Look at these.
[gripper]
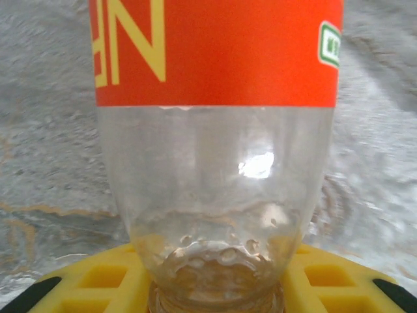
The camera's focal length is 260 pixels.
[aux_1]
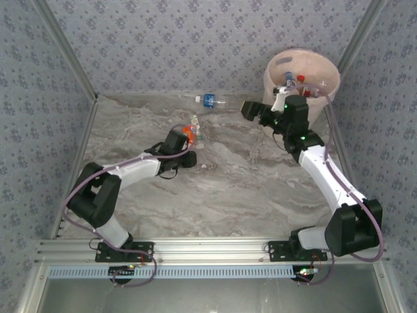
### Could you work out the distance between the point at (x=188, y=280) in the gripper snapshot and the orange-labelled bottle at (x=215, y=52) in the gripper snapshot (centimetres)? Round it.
About 5 cm

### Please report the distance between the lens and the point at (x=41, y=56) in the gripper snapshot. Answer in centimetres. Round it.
About 13 cm

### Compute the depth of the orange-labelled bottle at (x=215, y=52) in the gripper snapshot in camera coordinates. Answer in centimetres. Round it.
About 6 cm

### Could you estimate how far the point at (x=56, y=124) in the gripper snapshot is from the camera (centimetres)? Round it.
About 13 cm

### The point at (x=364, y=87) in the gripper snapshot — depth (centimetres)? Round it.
About 19 cm

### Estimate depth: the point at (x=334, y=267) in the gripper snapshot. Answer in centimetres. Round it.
About 7 cm

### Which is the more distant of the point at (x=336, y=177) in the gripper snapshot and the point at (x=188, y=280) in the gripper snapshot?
The point at (x=336, y=177) in the gripper snapshot

